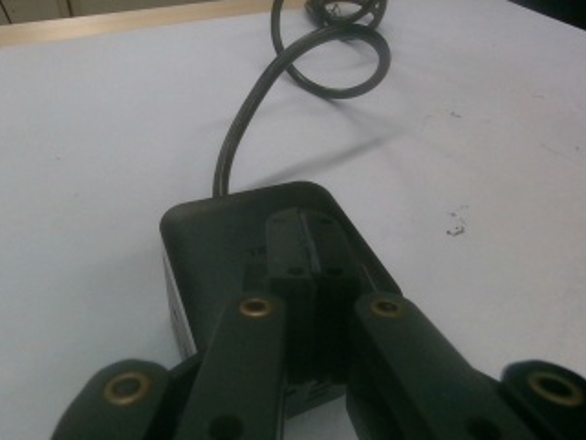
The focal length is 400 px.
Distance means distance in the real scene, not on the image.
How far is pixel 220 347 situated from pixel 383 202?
0.603 ft

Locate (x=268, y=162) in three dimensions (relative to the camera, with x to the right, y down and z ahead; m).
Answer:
(-0.015, -0.035, 0.240)

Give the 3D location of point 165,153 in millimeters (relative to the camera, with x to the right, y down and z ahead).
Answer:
(-76, -40, 232)

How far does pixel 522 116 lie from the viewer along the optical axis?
1.082 feet

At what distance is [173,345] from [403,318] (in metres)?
0.11

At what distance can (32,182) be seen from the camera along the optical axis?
199 millimetres

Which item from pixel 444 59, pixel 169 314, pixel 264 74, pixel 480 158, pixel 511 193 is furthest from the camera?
pixel 444 59

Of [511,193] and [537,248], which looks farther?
[511,193]

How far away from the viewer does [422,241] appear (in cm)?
21.6

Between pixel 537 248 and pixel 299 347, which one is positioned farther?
pixel 537 248

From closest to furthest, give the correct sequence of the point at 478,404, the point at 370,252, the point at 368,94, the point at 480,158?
the point at 478,404, the point at 370,252, the point at 480,158, the point at 368,94

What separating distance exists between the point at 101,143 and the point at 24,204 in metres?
0.06

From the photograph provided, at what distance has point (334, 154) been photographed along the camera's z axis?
0.26 meters

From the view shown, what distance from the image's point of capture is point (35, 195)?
193mm

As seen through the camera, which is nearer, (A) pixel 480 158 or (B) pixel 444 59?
(A) pixel 480 158

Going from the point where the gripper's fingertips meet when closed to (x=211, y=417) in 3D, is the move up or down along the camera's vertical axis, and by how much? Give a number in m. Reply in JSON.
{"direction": "down", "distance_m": 0.017}

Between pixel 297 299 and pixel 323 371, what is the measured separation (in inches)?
0.66

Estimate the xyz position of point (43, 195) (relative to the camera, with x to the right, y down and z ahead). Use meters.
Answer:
(-0.129, -0.013, 0.194)

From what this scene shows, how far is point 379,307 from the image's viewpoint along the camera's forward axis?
7.4 centimetres

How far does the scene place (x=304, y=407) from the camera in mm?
122

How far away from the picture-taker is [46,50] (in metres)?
0.29

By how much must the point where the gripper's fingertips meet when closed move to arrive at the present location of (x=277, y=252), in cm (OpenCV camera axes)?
(-0.4, -0.1, -2.7)

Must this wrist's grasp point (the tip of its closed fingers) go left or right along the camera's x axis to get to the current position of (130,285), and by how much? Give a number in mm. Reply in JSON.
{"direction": "left", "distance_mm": 71}

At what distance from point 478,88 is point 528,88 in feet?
0.17

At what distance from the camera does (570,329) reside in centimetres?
19.2

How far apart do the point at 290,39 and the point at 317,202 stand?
0.29 metres

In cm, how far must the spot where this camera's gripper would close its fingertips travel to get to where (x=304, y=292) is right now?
3.7
